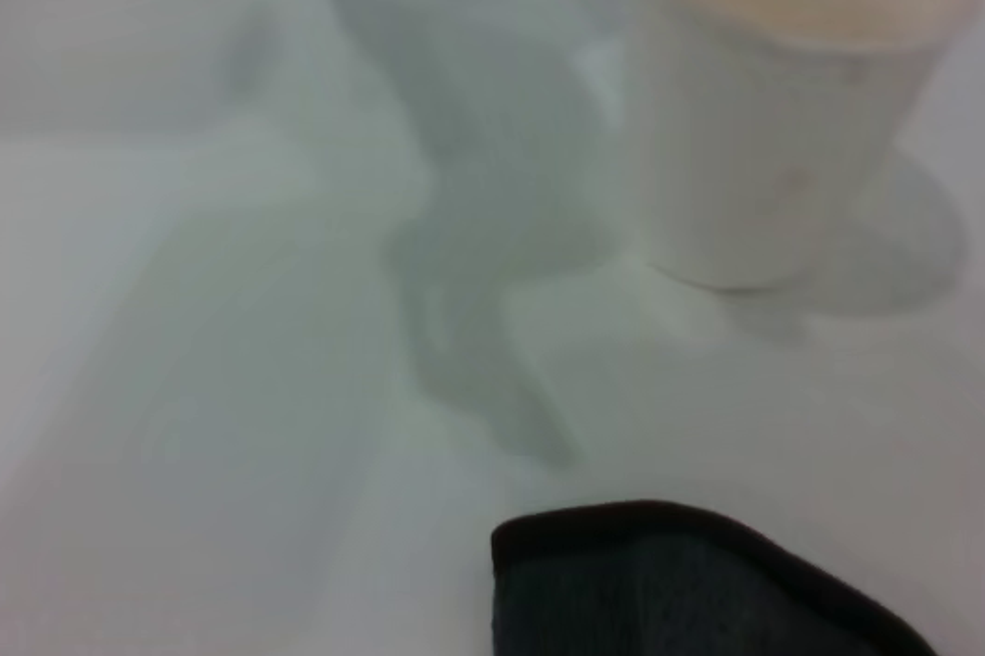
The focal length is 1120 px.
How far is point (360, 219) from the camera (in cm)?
30.1
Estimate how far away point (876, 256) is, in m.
0.292
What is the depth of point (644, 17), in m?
0.239
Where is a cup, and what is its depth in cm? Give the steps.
Pixel: (789, 86)
Endpoints: (626, 78), (932, 70)
Size in the image = √((932 − 626)² + (78 − 70)²) = 306 px
True size ≈ 6.3 cm
Distance = focal length × true size / size in the image = 1120 × 6.3 / 306 = 23.1 cm
